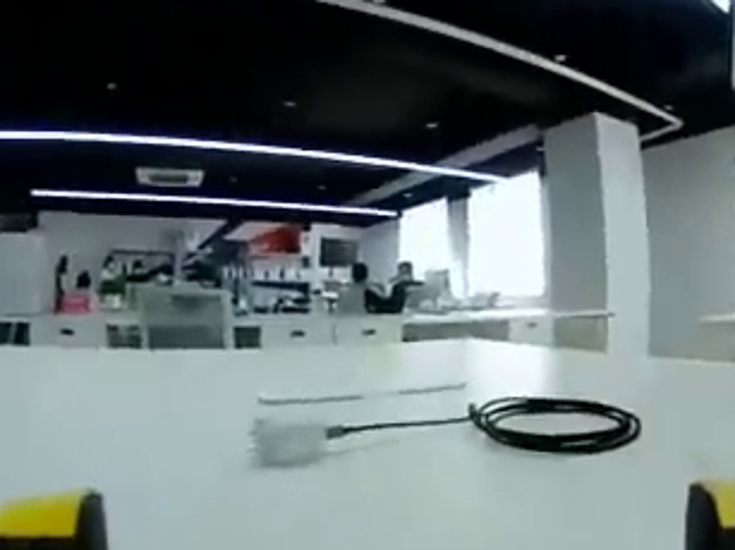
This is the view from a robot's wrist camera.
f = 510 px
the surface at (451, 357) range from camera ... 1.00 m
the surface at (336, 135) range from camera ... 5.14 m
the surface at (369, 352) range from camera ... 1.12 m
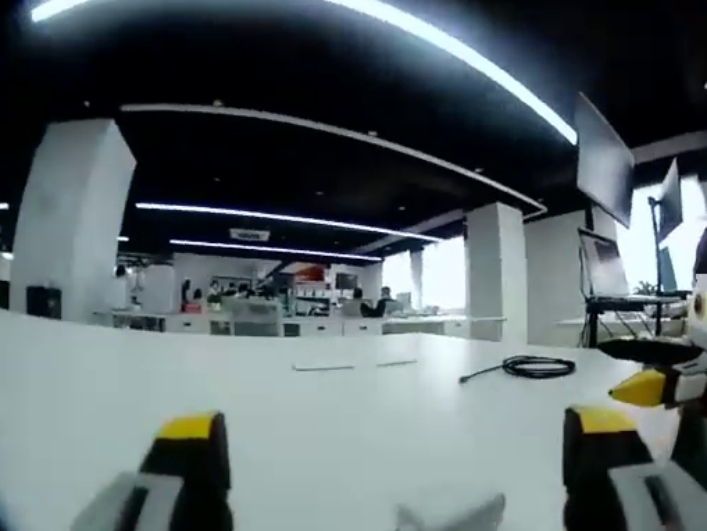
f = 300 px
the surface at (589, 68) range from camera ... 1.44 m
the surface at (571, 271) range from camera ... 4.05 m
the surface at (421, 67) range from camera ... 2.05 m
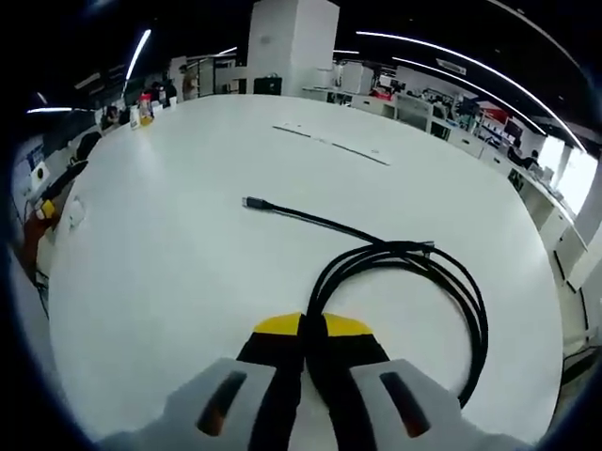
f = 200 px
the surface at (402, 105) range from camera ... 1.53 m
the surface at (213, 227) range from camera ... 0.18 m
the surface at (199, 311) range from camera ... 0.12 m
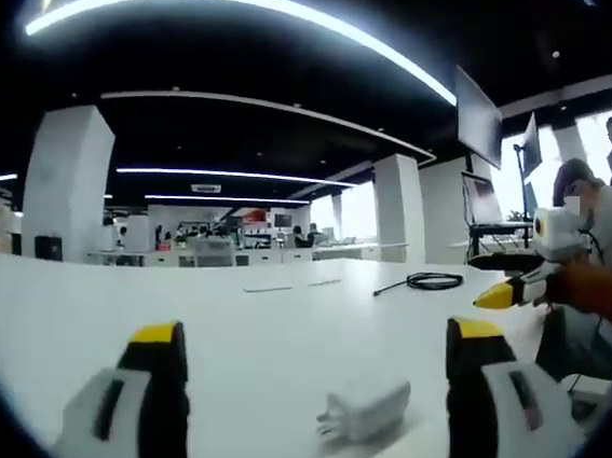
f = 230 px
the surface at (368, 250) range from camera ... 3.35 m
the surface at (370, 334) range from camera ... 0.28 m
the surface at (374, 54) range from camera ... 1.90 m
